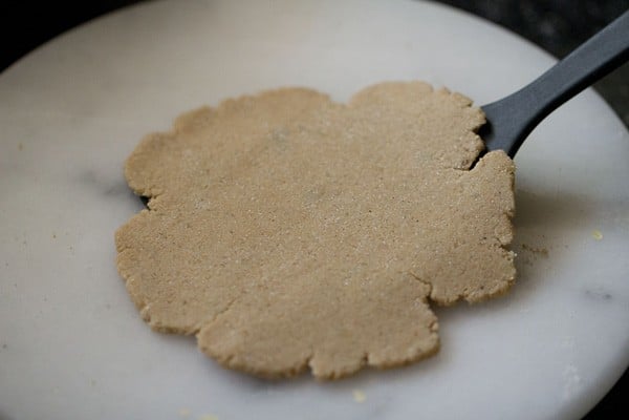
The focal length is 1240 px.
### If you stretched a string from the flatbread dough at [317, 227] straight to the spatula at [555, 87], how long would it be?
Approximately 10 centimeters.

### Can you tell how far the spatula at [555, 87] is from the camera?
Roughly 45 centimeters.

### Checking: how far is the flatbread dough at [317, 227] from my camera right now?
Approximately 44 centimeters.

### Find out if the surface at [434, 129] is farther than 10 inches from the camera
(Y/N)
Y

